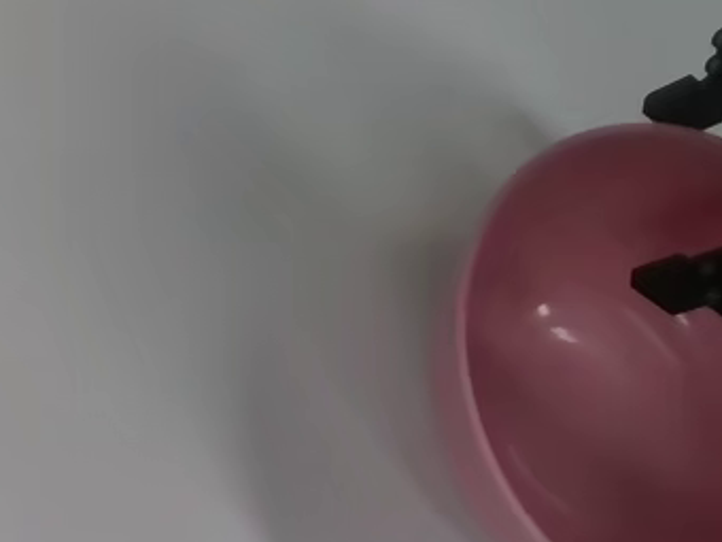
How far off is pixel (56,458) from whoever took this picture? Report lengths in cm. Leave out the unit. 40.5
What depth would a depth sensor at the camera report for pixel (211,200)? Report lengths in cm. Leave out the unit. 43.5
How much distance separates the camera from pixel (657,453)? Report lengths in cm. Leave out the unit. 43.1
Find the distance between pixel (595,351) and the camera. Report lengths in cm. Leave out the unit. 43.7
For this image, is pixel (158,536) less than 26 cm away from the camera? No.
